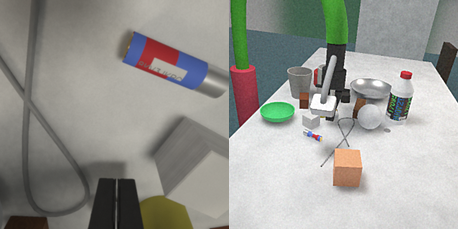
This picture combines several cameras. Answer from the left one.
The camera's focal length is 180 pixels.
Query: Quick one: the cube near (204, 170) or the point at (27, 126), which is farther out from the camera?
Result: Probably the point at (27, 126).
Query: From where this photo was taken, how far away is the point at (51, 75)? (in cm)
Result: Somewhere near 9.7 centimetres.
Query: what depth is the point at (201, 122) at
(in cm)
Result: 10.9 centimetres.
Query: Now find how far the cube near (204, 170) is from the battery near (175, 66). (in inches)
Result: The distance is about 1.9 inches.
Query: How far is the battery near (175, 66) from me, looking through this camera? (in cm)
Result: Looks like 8.0 centimetres.
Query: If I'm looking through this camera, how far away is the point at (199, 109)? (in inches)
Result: I'd say 4.1 inches.
